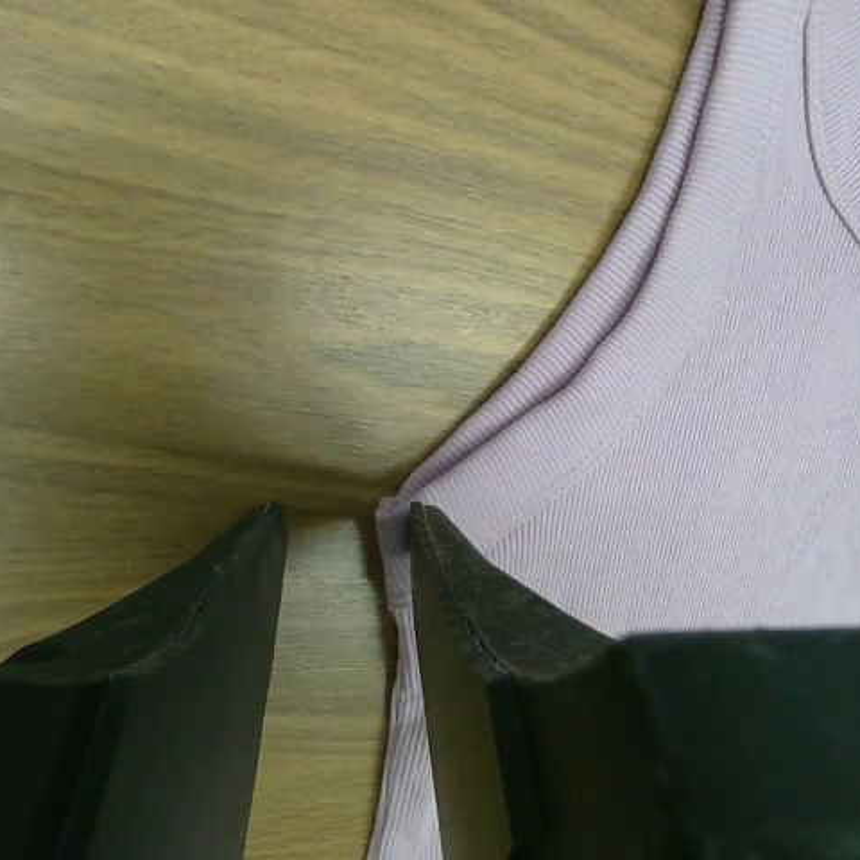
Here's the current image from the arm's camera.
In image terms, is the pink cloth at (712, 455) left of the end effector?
Nope
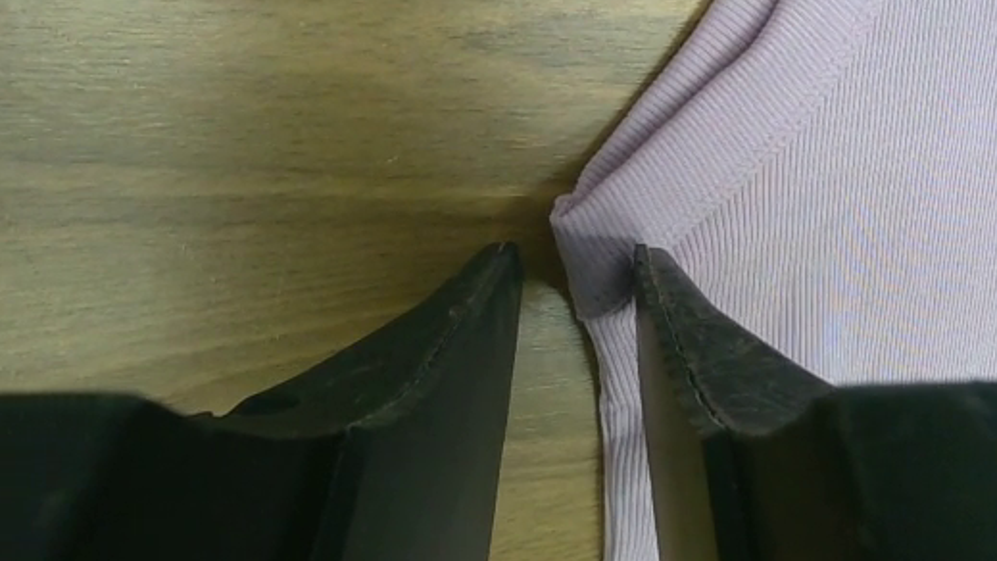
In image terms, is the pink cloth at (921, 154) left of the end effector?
Nope
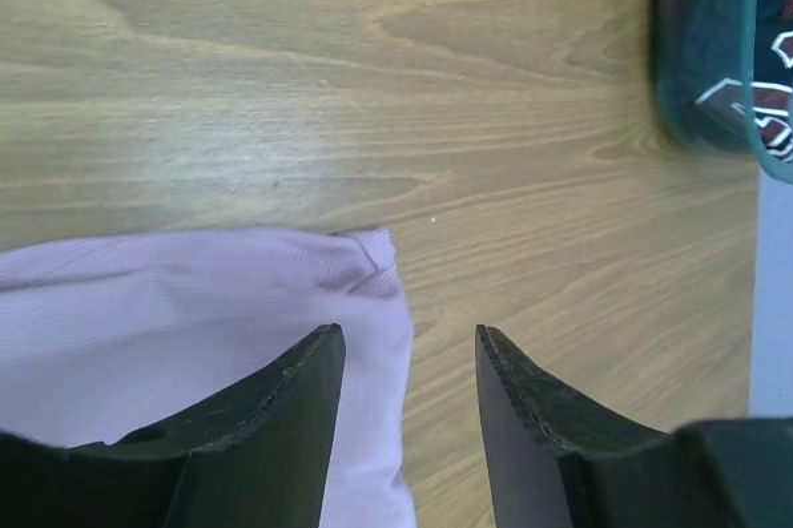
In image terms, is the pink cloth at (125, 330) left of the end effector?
Yep
